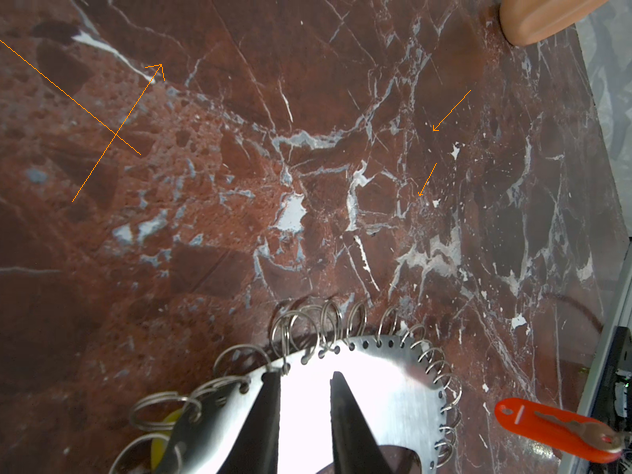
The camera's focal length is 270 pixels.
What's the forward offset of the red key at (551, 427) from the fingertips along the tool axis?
about 1.7 cm
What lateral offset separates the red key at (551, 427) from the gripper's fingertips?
12.5 cm right
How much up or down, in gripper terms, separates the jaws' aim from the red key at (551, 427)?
5.3 cm down
